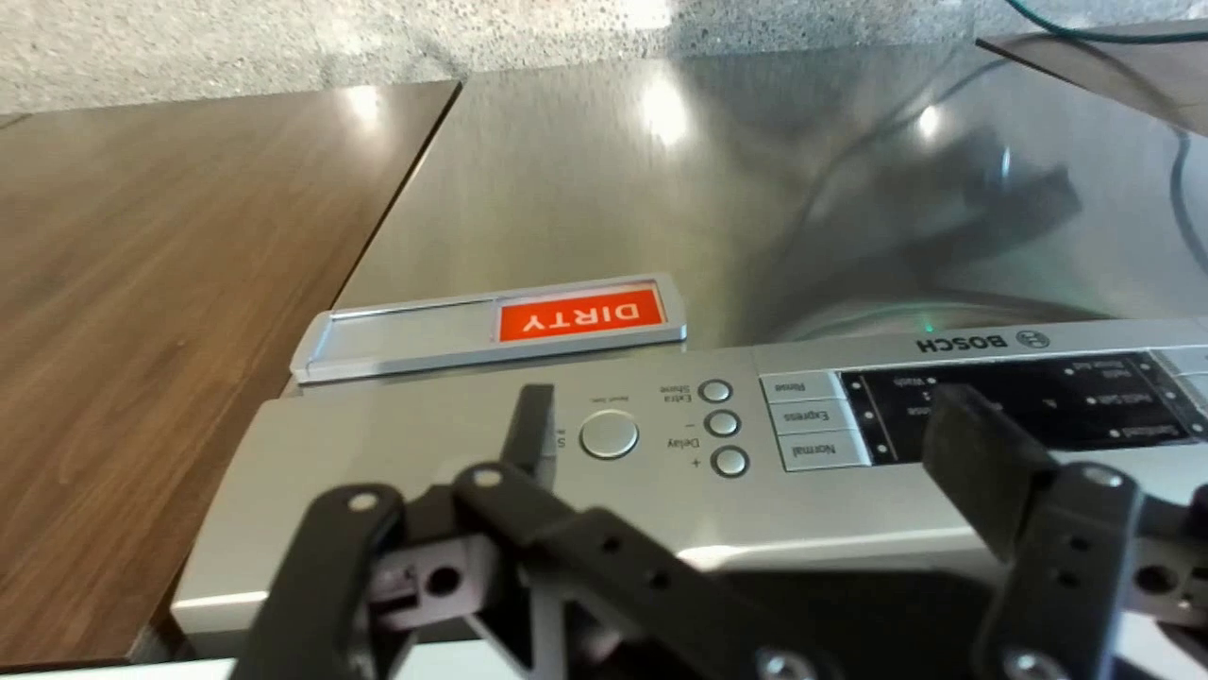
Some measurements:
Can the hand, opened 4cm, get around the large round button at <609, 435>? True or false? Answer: True
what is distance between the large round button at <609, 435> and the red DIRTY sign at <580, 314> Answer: Around 8.9cm
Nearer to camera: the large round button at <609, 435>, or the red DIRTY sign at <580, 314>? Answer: The large round button
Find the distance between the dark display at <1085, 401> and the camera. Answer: Around 24.7cm
